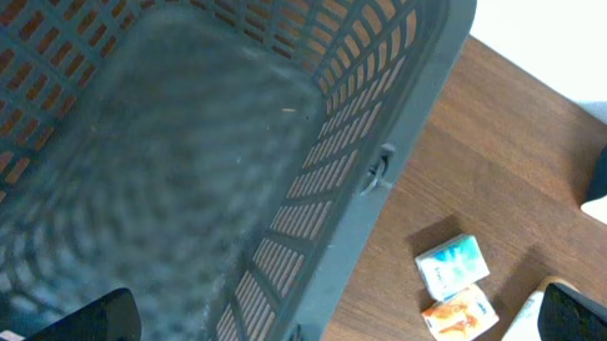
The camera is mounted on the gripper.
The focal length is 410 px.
Is the spot at (493, 18) set back farther from the camera than the spot at (91, 129)? True or false?
True
By what amount is the spot at (597, 69) deeper than the spot at (371, 216) (cm)?
~27.9 centimeters
What's the depth of the spot at (505, 65) in this frame (cm)?
~55.1 centimeters
Please report the distance between the lens and the spot at (200, 180). (Unit: cm)
~44.3 centimeters
Please report the distance between the lens and the spot at (294, 170). (Unit: cm)
~45.6 centimeters
How far apart are the spot at (597, 69) and the spot at (91, 129) in real space, point to point (cm)?
~60.7 centimeters
